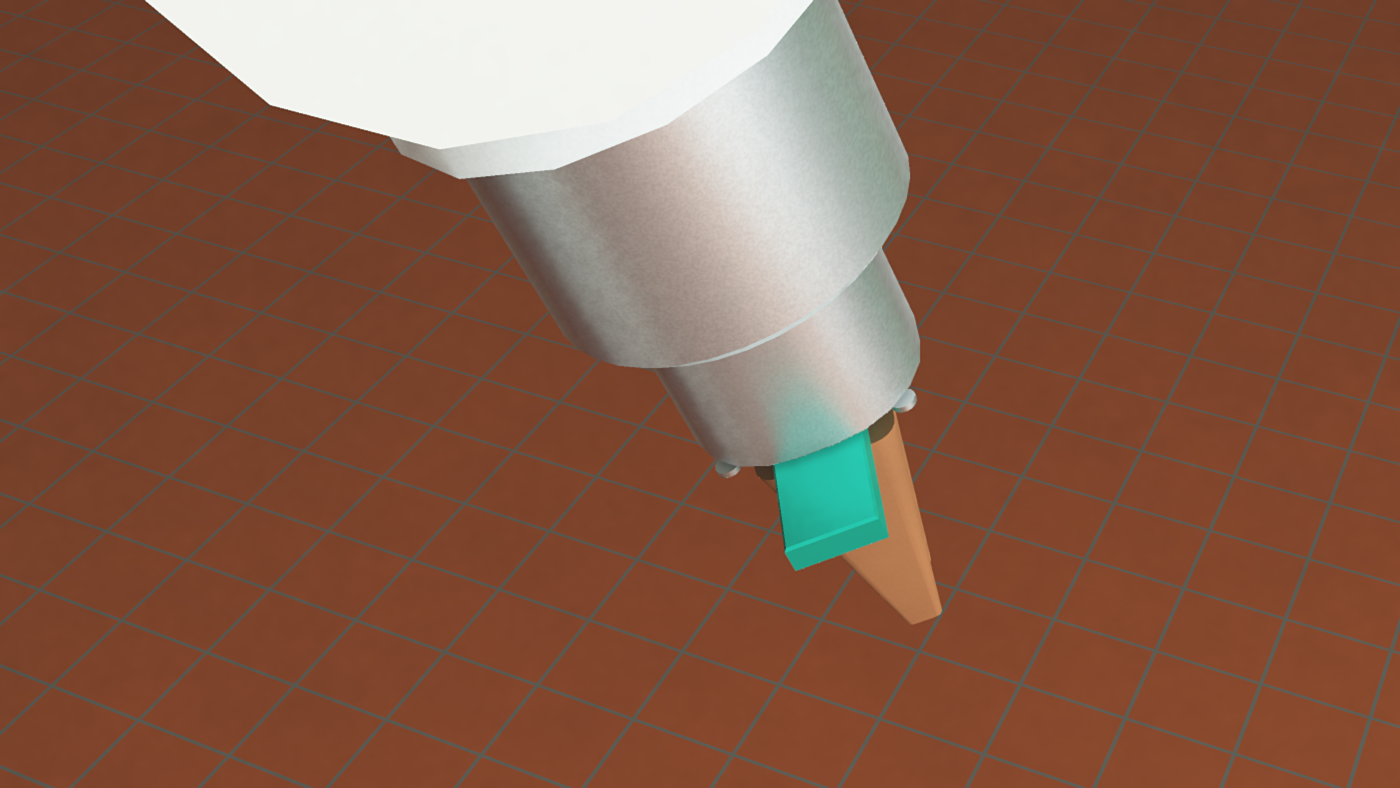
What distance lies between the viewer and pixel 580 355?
1.136m

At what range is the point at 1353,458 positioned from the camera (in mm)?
1063

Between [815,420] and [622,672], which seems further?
[622,672]

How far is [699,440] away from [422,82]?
0.416 feet

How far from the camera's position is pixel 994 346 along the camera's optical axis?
114.6cm

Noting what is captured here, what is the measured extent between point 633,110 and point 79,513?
781 mm

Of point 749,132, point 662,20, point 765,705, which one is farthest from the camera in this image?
point 765,705

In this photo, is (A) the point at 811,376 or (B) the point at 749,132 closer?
(B) the point at 749,132

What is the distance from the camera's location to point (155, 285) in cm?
119.2

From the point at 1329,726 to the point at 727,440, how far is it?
61.1 centimetres

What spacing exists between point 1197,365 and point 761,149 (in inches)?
33.49

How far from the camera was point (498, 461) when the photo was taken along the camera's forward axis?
105.7cm

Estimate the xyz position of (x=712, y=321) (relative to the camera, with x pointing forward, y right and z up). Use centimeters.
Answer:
(34.0, 0.2, 1.2)

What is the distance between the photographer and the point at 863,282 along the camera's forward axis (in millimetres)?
362

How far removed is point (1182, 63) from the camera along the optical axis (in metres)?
1.435

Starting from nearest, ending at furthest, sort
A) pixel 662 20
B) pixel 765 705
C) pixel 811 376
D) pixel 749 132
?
pixel 662 20, pixel 749 132, pixel 811 376, pixel 765 705

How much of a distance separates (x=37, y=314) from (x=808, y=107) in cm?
92.6

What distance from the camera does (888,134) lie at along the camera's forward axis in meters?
0.351

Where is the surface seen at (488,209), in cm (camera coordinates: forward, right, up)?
(34.5, -3.6, 3.1)

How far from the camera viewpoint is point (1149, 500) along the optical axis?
103.4 centimetres

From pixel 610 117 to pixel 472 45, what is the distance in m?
0.024

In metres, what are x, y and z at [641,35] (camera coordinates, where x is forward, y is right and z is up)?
(0.282, -0.008, 0.050)

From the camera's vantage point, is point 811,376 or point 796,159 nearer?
point 796,159
